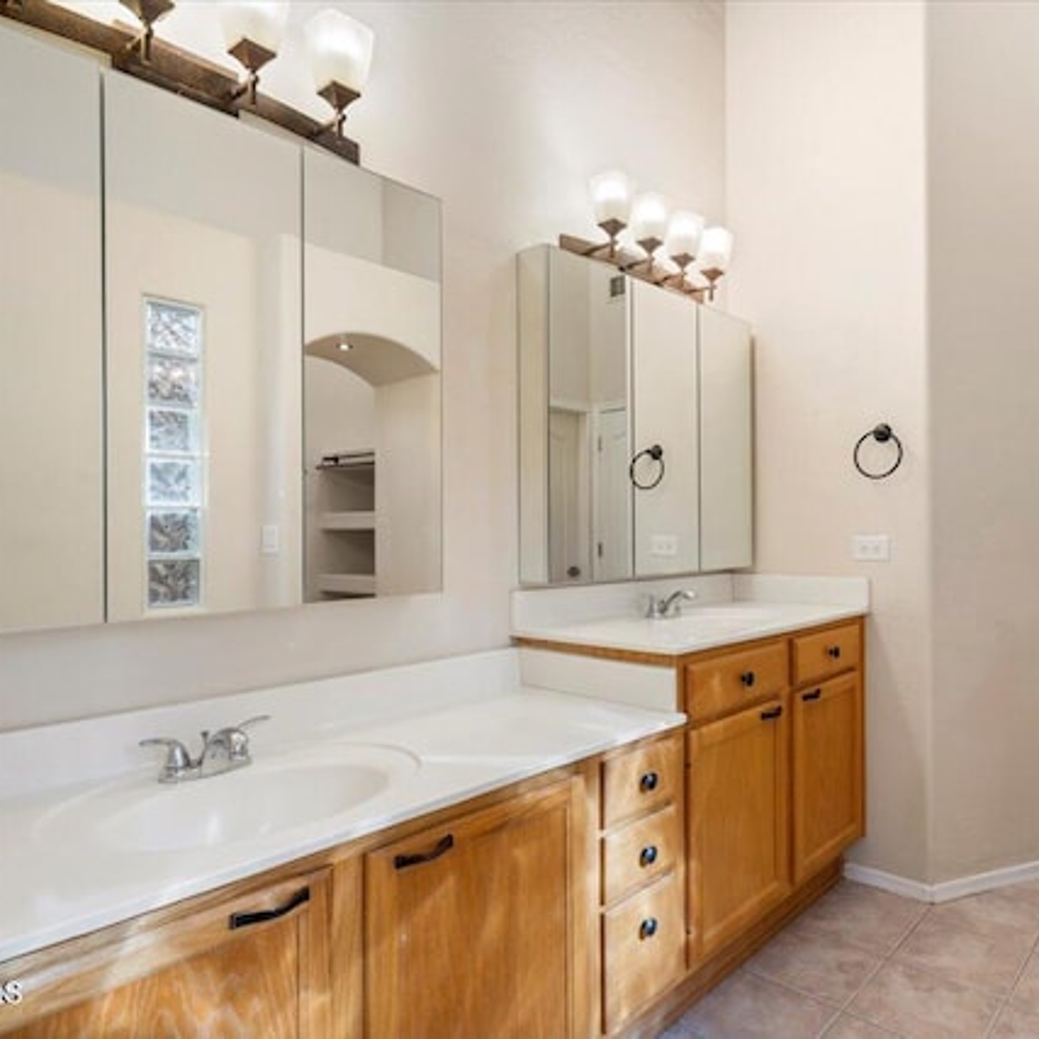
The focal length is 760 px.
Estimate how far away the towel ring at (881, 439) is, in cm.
265.7
